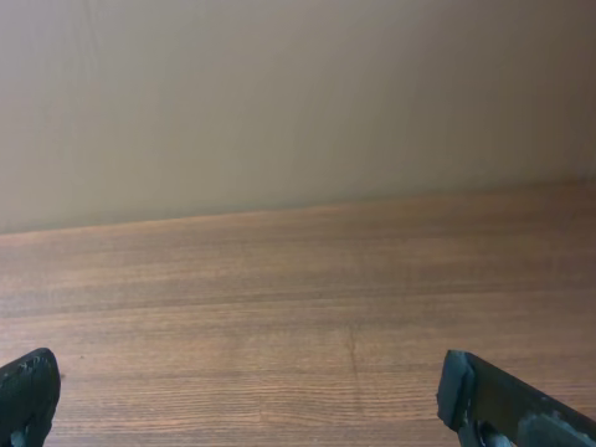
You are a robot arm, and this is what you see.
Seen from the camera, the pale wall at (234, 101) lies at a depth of 56.7cm.
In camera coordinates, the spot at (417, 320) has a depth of 38.5cm.
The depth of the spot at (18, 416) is 7.4cm.
